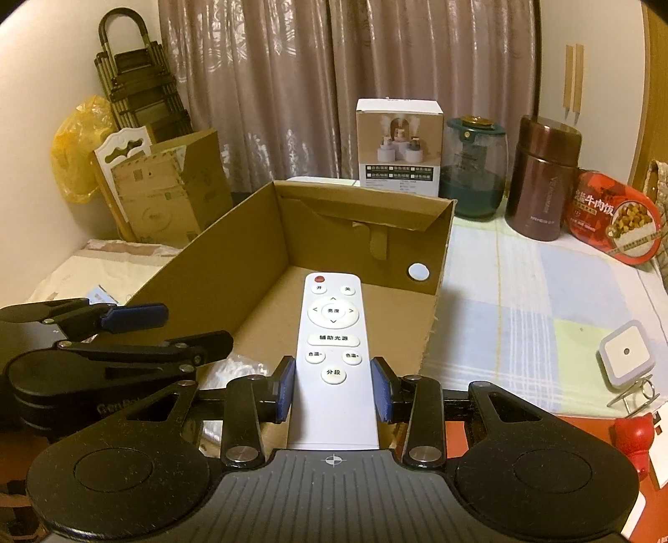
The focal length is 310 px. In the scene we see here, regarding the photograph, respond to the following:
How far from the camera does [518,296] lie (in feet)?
1.15

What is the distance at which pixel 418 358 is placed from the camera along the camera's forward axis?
0.989 ft

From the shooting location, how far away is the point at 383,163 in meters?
0.46

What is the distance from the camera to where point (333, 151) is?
55.49 inches

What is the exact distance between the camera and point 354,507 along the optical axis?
0.145 ft

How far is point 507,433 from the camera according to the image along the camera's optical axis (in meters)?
0.06

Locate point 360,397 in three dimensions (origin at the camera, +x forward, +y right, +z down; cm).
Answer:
(12.6, 1.2, 4.5)

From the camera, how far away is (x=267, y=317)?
362 millimetres

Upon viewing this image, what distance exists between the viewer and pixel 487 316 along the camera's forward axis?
0.34 metres

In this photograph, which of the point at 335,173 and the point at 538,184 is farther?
the point at 335,173

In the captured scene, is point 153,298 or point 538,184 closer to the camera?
point 153,298

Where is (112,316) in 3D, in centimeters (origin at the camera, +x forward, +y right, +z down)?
(17.1, -14.7, 1.8)

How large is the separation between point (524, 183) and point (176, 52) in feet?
6.21

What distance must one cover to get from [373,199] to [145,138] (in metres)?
1.37

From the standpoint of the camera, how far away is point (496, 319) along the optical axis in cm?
32.9

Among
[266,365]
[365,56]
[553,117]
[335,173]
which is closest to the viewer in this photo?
[266,365]

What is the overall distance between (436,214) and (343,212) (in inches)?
3.99

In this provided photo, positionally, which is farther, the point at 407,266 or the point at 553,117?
the point at 553,117

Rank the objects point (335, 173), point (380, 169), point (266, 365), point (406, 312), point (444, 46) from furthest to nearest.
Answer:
point (335, 173), point (444, 46), point (380, 169), point (406, 312), point (266, 365)

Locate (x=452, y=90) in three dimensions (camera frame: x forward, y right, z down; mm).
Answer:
(1054, 501, -834)

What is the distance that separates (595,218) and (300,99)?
1.34 metres

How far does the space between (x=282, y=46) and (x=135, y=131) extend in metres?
0.78

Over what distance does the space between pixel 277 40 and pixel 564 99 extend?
1215 millimetres
